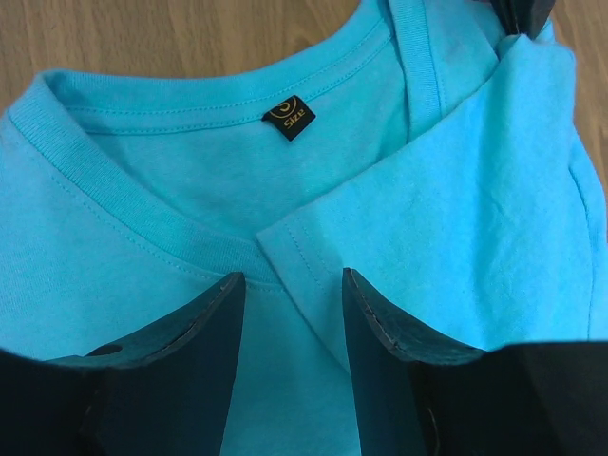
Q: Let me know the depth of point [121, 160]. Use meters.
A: Approx. 0.147 meters
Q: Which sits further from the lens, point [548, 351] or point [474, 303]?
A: Point [474, 303]
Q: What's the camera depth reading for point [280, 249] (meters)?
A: Approx. 0.151 meters
